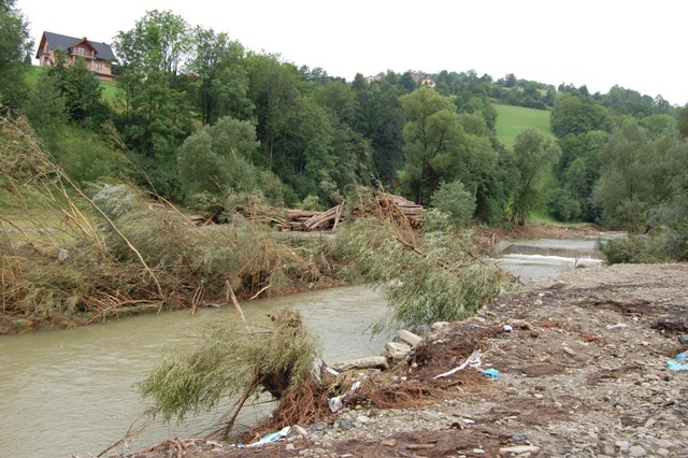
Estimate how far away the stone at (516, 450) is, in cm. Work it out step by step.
Edges: (499, 451), (539, 449)
Physical span ≈ 35.4 cm
Apparent span = √((539 − 499)² + (451 − 449)²) = 40 px
Focal length ≈ 590 px
Distance from the camera = focal length × physical span / apparent span = 590 × 35.4 / 40 = 522.1 cm
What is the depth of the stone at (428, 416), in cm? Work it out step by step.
Edges: (419, 415), (439, 417)
Physical span ≈ 21.8 cm
Apparent span = √((439 − 419)² + (417 − 415)²) = 20 px
Distance from the camera = focal length × physical span / apparent span = 590 × 21.8 / 20 = 643.1 cm
